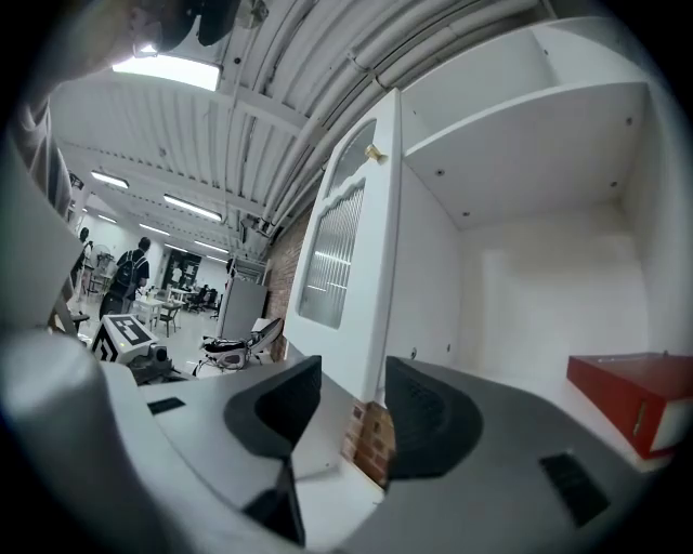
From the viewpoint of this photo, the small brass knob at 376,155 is 22 cm away.
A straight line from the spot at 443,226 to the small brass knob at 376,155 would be 17 cm long.
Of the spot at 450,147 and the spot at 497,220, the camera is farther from the spot at 497,220.
